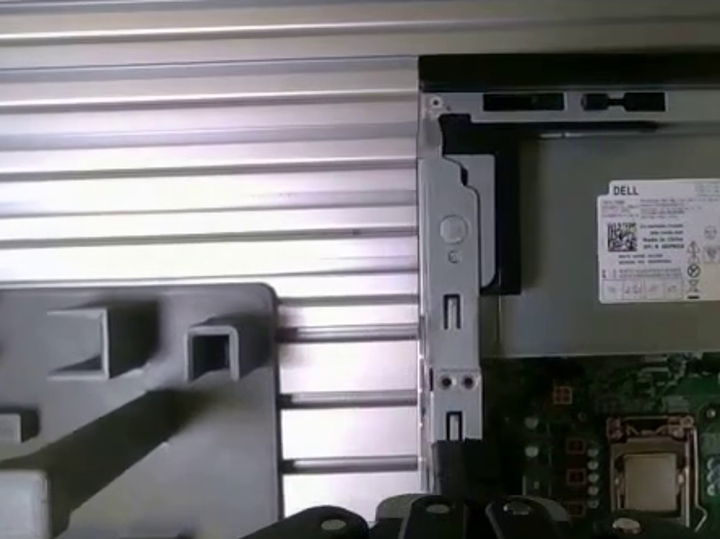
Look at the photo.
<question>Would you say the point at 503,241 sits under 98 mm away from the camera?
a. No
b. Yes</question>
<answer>a</answer>
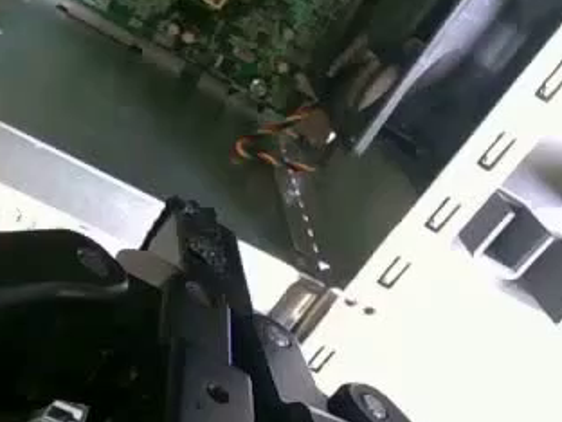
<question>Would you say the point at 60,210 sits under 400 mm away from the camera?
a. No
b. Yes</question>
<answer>b</answer>
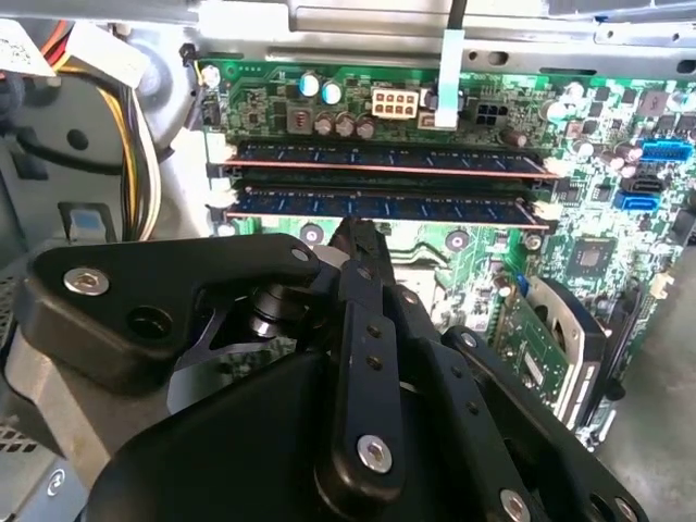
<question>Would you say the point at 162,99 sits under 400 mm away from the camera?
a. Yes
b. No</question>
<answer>a</answer>
